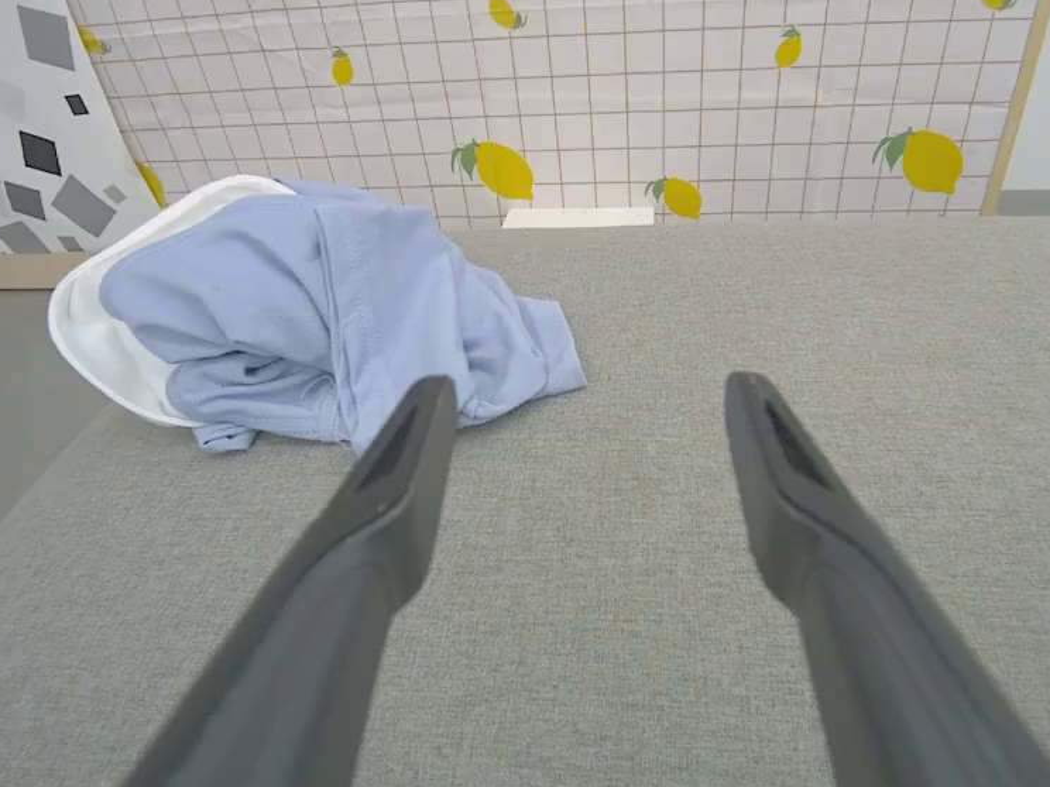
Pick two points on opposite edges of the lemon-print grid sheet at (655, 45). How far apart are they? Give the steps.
Actual size ≈ 122.9 cm
Edges: (89, 45), (1023, 45)
Size in the image = 1023 − 89 = 934 px
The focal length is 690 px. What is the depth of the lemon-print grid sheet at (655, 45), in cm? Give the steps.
Distance from the camera = focal length × actual size ÷ size in the image = 690 × 122.9 ÷ 934 = 90.8 cm
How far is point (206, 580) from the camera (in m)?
0.275
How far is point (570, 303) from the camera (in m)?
0.400
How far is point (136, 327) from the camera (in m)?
0.307
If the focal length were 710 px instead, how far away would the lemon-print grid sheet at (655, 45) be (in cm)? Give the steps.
Distance from the camera = focal length × actual size ÷ size in the image = 710 × 122.9 ÷ 934 = 93.4 cm
